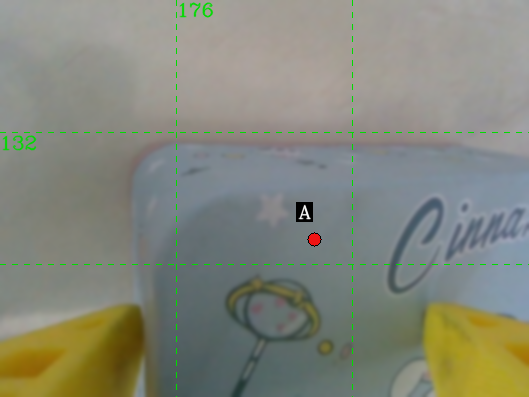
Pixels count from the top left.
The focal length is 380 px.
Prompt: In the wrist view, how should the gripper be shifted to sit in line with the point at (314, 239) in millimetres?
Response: Right 6 mm and up 30 mm

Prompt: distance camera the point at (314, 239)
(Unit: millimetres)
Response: About 73 mm

